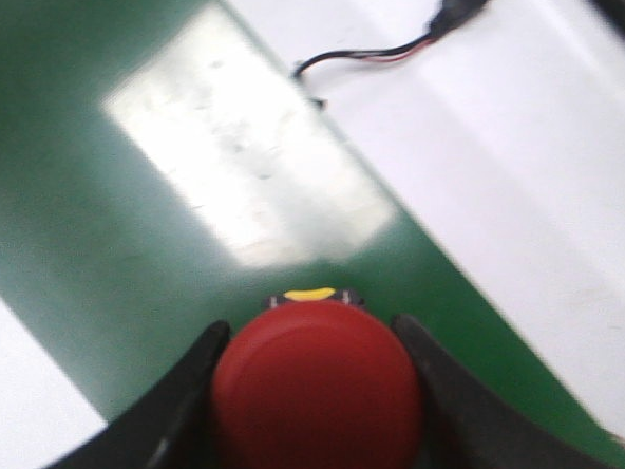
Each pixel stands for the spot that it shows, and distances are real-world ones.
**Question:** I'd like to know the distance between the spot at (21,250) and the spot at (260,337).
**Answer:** 16.6cm

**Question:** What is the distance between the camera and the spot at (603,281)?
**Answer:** 29.7cm

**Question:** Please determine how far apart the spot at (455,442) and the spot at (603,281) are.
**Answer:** 26.5cm

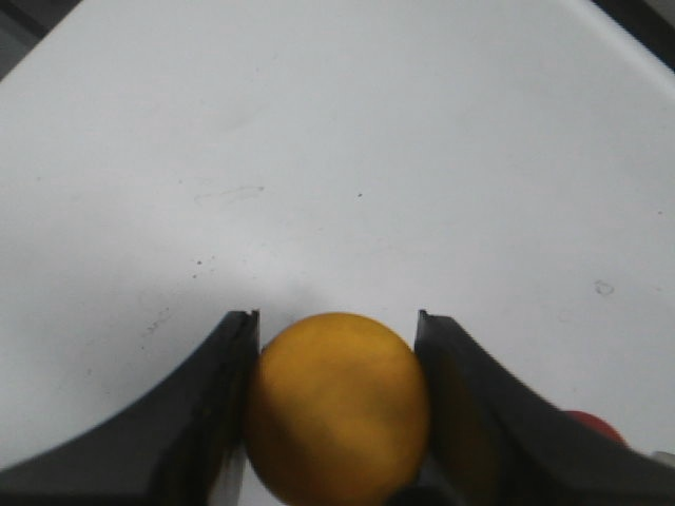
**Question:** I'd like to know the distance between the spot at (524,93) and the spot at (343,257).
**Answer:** 11.8cm

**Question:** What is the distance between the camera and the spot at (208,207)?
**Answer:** 18.9cm

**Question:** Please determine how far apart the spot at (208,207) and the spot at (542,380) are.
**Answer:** 15.0cm

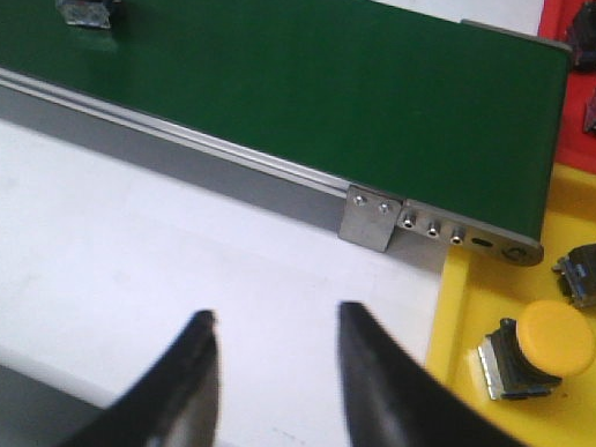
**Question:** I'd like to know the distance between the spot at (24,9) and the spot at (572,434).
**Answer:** 44.9cm

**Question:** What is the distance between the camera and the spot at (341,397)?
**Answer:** 34.9cm

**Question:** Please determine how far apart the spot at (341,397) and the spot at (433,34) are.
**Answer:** 24.8cm

